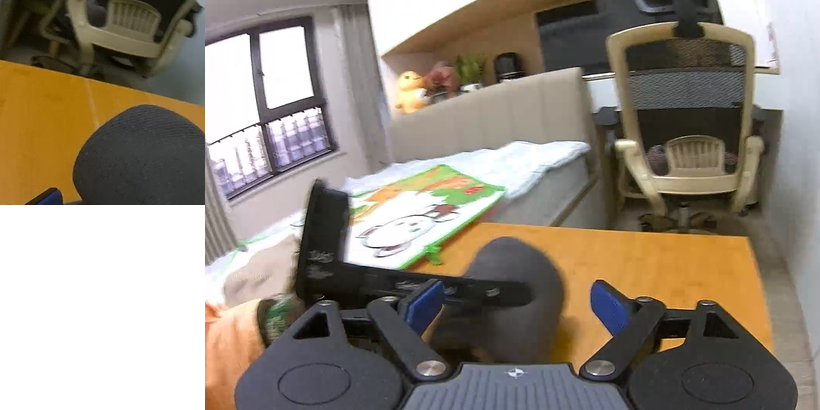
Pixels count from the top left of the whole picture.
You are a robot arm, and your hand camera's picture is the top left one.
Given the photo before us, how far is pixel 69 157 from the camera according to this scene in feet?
0.713

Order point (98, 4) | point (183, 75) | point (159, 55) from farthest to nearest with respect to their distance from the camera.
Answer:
point (183, 75), point (159, 55), point (98, 4)

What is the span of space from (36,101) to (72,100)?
4.1 centimetres

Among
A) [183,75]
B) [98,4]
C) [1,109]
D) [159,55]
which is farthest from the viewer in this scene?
[183,75]

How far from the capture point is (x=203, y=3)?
4.033 feet

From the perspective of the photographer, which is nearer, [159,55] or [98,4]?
[98,4]

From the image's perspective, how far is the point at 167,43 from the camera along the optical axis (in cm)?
90.9

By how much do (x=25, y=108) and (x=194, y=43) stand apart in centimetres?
119.2

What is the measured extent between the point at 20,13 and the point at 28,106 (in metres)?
1.305

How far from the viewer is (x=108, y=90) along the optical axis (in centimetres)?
33.6

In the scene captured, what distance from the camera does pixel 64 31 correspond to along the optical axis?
806 mm

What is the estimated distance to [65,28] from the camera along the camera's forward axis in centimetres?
79.4

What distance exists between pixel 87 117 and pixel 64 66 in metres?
0.995

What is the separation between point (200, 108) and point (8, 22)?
3.839 feet

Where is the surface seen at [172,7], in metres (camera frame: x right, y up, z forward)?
(0.239, 0.342, 0.876)

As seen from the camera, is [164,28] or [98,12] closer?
[98,12]

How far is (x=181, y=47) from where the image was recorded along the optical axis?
1.361m

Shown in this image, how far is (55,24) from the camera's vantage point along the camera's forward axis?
32.60 inches

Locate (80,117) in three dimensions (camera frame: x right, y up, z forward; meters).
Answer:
(-0.023, -0.015, 0.269)

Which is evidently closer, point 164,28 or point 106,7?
point 106,7

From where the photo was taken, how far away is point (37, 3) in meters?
1.332

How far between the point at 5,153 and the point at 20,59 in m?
1.228

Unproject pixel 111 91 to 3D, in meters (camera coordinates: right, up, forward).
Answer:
(0.011, 0.014, 0.334)
